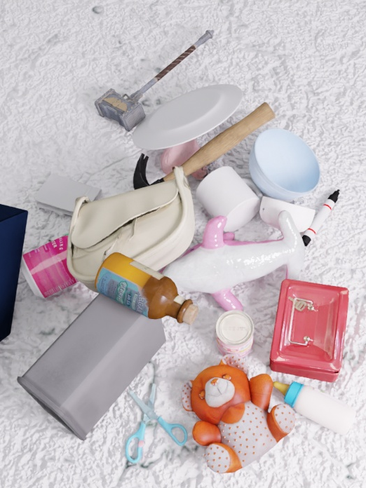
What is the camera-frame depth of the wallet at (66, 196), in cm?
127.9
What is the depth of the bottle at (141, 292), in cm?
96.4
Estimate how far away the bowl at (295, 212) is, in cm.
121.8
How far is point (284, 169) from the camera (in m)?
1.224
